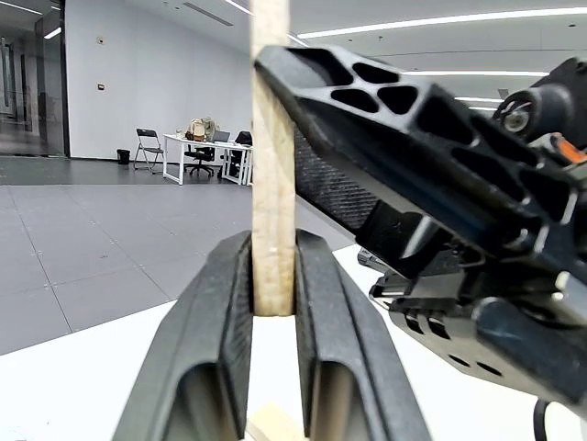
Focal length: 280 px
From the look of it, the leg @ (272,138) is 0.08 m from the camera.
When the surface at (341,207) and the surface at (313,416) are compared by camera distance, the farther is the surface at (341,207).
Along the camera's viewing axis, the surface at (241,326) is 0.07 m out.
The camera sees the surface at (562,325) at a depth of 0.08 m.
Of the surface at (350,85) and the surface at (564,79), nearest the camera position is the surface at (350,85).
From the surface at (30,376) to the leg @ (272,138) it is 0.41 m.
The real-world distance between the surface at (562,325) and the surface at (313,416) is approximately 0.08 m.
